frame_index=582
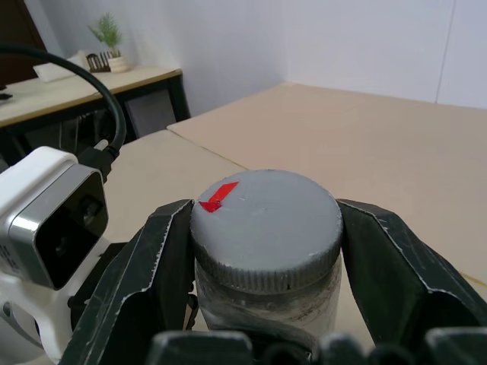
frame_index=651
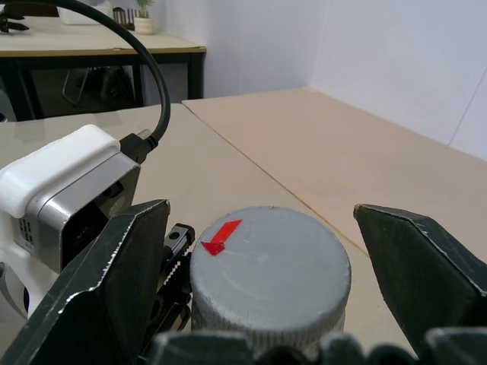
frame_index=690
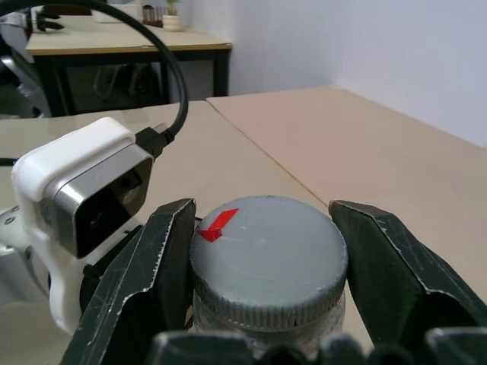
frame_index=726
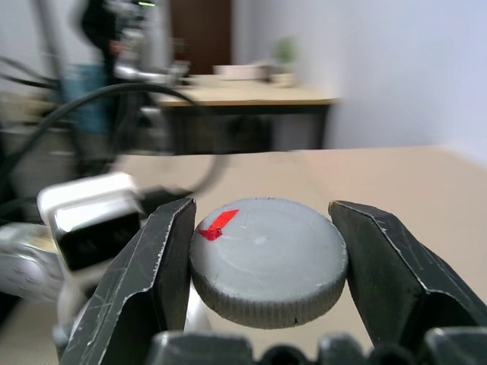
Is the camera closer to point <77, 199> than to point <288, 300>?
No
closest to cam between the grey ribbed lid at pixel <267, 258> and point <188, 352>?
Point <188, 352> is the nearer one.
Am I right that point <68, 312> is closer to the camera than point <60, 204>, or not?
No
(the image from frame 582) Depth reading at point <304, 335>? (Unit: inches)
3.5 in.
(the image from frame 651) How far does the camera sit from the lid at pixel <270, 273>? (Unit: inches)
2.9 in or so.
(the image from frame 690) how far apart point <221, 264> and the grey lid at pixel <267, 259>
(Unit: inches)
My estimate is 0.5 in.
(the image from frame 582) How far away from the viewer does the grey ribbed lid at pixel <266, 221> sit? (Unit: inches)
3.5 in or so.
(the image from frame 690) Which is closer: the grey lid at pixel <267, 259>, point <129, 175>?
Pretty sure it's the grey lid at pixel <267, 259>.
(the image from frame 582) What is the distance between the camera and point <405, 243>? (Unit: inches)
Around 2.6 in.
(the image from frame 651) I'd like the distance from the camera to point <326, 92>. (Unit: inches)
Looks like 32.8 in.
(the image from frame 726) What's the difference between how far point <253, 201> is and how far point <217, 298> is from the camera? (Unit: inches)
Approximately 1.1 in.
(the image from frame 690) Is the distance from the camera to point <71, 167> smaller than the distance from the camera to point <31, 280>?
Yes
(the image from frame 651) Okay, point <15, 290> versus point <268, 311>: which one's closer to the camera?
Going with point <268, 311>.
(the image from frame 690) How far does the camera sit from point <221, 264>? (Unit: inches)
Looks like 3.1 in.
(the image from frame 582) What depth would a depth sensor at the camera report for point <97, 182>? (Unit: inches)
Depth: 5.1 in.
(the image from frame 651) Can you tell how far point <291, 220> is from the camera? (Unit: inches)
About 3.4 in from the camera.
